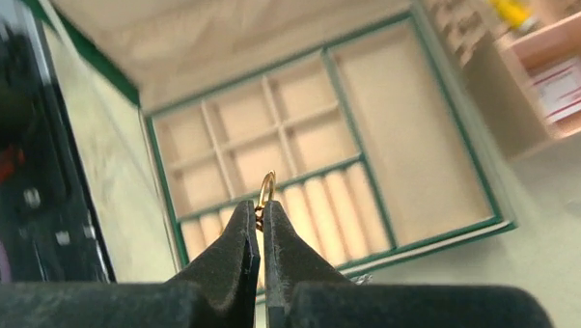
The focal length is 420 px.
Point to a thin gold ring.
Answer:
(266, 185)

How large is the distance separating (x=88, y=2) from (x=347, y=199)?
8.29 inches

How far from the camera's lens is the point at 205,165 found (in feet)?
1.08

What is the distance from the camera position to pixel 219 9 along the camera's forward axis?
11.11 inches

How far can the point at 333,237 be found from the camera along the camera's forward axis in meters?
0.29

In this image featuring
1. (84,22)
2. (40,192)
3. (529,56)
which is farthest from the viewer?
(40,192)

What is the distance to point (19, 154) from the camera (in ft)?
1.30

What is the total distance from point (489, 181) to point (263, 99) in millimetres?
167

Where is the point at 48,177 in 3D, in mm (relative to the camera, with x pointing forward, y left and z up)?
(387, 232, -14)

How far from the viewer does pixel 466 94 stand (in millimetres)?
339

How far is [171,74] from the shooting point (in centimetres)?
32.3

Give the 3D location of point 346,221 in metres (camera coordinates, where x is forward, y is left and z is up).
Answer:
(0.289, -0.038, -0.039)

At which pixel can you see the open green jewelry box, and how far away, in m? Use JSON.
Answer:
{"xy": [158, 167], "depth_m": 0.317}

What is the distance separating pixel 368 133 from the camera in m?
0.31

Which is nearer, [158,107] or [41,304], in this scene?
[41,304]

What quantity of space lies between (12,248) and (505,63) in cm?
43.9

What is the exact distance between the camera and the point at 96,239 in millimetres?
376

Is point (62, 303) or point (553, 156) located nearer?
point (62, 303)

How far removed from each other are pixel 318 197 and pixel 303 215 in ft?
0.06
